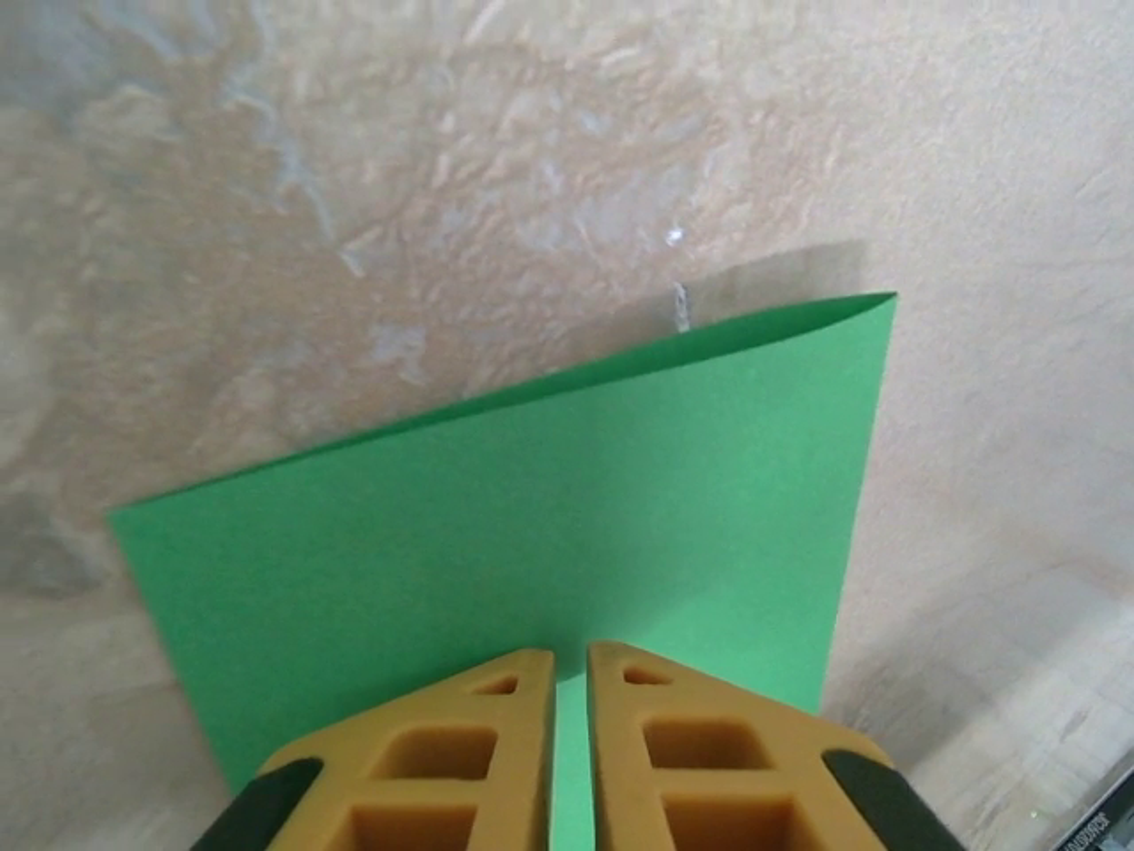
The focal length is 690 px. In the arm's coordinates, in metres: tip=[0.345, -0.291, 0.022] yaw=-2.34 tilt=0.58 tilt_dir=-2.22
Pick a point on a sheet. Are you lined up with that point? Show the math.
Sheet: at (532, 497)
Spot straight below the gripper: (548, 654)
Offset right in the image ≈ -0.004 m
Offset up in the image ≈ 0.028 m
Image right, in the arm's axes = (cos(yaw), sin(yaw)) = (cos(-2.34), sin(-2.34)) = (-0.696, -0.718)
Image up, in the arm's axes = (-sin(yaw), cos(yaw)) = (0.718, -0.696)
Move = offset right × image right + offset up × image up = -0.004 × (-0.696, -0.718) + 0.028 × (0.718, -0.696) = (0.023, -0.017) m
New position = tip + move = (0.345, -0.291) + (0.023, -0.017) = (0.368, -0.308) m
Length of the move = √(0.023² + (-0.017)²) = 0.029 m
Lined up (within 0.02 m)? 0.029 ≥ 0.02, so no
